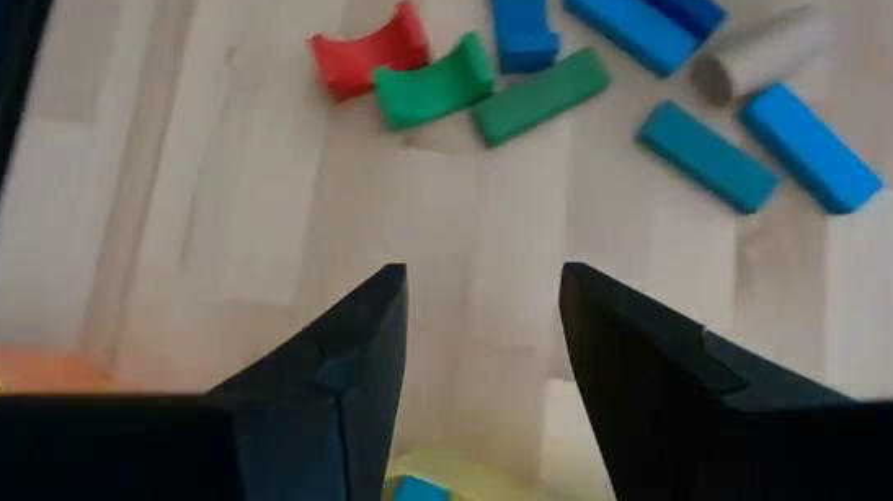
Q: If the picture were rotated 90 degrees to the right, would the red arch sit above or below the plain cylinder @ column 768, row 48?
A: above
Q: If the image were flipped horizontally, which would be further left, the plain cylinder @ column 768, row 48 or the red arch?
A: the plain cylinder
